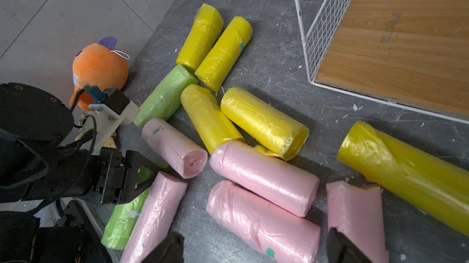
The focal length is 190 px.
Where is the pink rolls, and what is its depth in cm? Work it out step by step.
Position in the image: (261, 225)
Edges: (207, 200), (316, 255)
Span in the image = √((316 − 207)² + (255 − 200)²) = 122 px
Physical span ≈ 13.7 cm
Distance = focal length × physical span ÷ span in the image = 190 × 13.7 ÷ 122 = 21.3 cm
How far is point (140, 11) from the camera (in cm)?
57.6
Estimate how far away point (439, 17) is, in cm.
24.7
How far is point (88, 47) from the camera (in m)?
0.428
